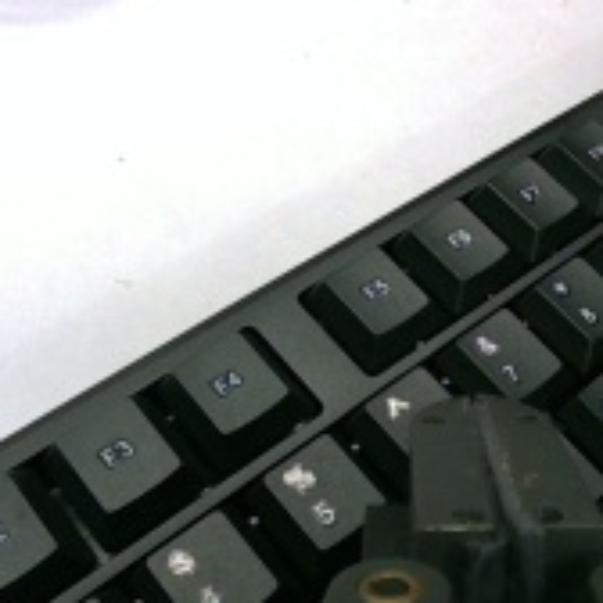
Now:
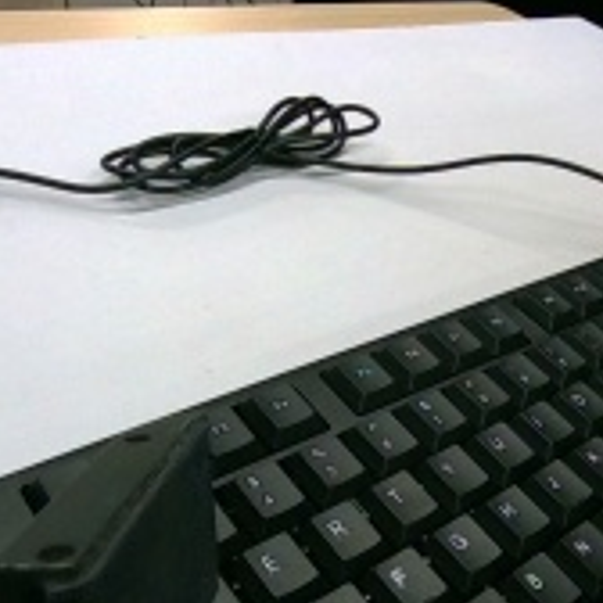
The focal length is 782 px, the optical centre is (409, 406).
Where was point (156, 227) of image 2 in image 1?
[32, 21]
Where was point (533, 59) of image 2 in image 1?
out of view
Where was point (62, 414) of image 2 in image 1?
out of view
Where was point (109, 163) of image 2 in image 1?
out of view
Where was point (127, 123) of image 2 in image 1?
out of view
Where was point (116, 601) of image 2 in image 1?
on the gripper
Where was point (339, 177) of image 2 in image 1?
out of view
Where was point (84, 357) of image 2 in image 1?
out of view
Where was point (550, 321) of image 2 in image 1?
out of view
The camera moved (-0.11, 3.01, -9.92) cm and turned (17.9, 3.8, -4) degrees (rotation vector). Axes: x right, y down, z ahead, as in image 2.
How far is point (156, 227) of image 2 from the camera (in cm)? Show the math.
In image 1: (32, 21)
Lens distortion: small
With the camera's turn undone = (32, 21) rotated by (-17.9, -3.8, 4) degrees = (26, 260)
Parallax in x = 26 - 156 = -130 px
Pixels from centre = 26 - 409 = -383 px
Depth = (focal length × move right - pixels from centre × move ahead) / parallax = (782 × (-0.11) - (-383) × (-9.92)) / (-130) = (-86.02 - 3799.36) / (-130) = -3885.38 / (-130) = 29.9 cm
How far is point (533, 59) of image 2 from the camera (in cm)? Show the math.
In image 1: out of view, so can't triangulate
Depth ≈ 54.2 cm
